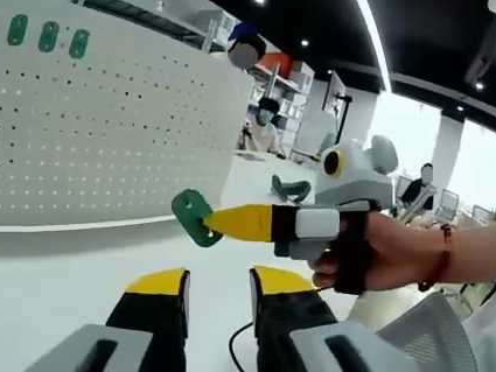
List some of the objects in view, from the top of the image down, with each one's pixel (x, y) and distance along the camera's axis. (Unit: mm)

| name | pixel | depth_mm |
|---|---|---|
| dark green plastic part | [47, 40] | 262 |
| dark green plastic part | [79, 41] | 298 |
| dark green plastic part | [293, 191] | 962 |
| dark green plastic part | [189, 208] | 171 |

